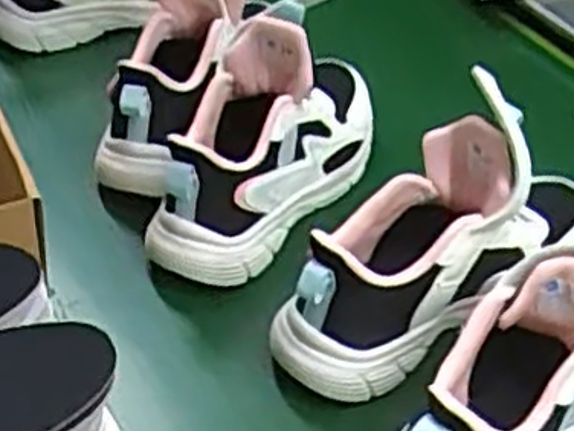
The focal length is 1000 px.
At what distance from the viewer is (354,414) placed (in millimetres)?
637

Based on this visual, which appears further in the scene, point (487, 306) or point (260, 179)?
point (260, 179)

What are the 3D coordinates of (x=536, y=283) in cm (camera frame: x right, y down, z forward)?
(13.9, 3.8, 56.2)

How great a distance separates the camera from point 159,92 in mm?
746

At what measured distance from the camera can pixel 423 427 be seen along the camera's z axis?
1.629 feet

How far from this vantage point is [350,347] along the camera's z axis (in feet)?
2.019

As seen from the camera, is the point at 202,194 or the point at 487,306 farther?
the point at 202,194

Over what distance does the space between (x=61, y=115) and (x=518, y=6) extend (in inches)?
17.91

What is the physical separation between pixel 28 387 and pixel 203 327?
21.2 centimetres

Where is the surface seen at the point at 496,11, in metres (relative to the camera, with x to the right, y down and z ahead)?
(0.207, -0.201, 1.008)

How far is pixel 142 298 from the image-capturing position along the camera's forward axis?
2.323 feet

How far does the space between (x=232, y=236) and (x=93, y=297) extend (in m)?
0.127

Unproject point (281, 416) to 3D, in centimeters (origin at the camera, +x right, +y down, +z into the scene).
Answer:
(-0.3, 12.6, 62.2)

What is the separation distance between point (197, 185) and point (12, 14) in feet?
1.128

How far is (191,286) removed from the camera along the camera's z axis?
710 millimetres

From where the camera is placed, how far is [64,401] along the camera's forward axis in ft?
1.566

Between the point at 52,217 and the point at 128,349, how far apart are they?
186 millimetres

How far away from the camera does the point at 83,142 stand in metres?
0.836

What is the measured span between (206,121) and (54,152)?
190mm

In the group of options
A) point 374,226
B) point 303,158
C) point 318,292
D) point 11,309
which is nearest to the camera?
point 11,309

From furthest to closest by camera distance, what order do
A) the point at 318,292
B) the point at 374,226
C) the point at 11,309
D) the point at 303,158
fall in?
the point at 303,158
the point at 374,226
the point at 318,292
the point at 11,309

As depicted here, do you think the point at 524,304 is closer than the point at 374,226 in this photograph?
Yes

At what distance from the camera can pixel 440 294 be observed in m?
0.627
